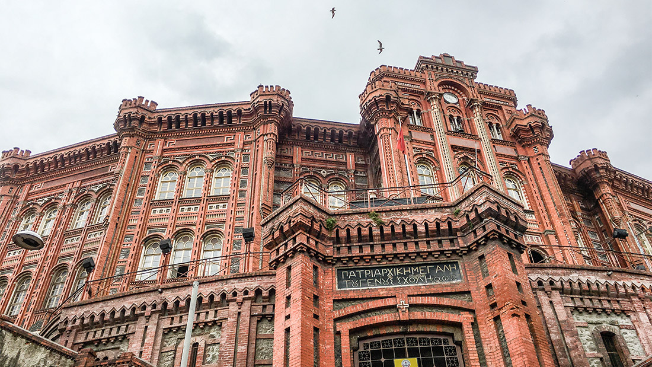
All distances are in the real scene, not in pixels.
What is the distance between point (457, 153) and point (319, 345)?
59.3 feet

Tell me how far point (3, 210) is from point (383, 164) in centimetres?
2173

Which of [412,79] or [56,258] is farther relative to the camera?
[412,79]

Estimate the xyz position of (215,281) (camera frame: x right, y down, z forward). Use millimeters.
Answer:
(-3781, 3365, 18375)

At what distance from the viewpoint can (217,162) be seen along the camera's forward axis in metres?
28.2

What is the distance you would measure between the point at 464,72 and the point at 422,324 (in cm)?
2415

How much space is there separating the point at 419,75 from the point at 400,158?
876cm

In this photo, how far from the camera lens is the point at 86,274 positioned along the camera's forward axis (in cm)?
2569

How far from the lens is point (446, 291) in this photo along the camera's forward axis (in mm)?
14805

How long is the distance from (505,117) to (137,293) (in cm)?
2375

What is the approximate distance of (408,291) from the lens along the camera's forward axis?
14867 mm

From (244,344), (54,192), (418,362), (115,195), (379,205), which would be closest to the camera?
(418,362)

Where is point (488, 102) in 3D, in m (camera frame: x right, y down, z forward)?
(10.06, -5.00, 33.34)

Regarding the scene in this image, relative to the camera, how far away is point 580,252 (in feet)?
83.4

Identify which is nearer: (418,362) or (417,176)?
(418,362)

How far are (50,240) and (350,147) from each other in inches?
663

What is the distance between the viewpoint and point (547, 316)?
56.1 ft

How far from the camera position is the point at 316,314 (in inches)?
561

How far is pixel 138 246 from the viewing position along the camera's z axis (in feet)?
81.5

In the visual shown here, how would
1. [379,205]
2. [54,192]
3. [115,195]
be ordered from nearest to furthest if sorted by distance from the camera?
[379,205]
[115,195]
[54,192]

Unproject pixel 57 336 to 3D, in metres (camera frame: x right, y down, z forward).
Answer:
(-9.60, 5.47, 19.23)

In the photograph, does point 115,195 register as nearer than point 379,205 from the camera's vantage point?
No

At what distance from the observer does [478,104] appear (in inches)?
1273
